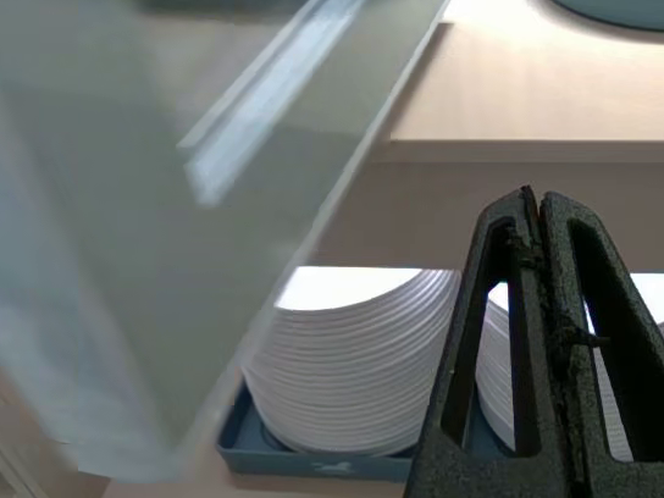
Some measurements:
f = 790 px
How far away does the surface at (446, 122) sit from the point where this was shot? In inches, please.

I'd estimate 17.0 in.

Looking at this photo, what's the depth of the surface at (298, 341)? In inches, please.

Maybe 28.8 in.

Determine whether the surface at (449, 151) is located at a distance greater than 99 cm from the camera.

no

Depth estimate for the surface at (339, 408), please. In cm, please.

Roughly 78.2 cm.

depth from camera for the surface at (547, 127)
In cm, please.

About 41.5 cm from the camera.

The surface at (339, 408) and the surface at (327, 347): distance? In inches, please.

~3.4 in

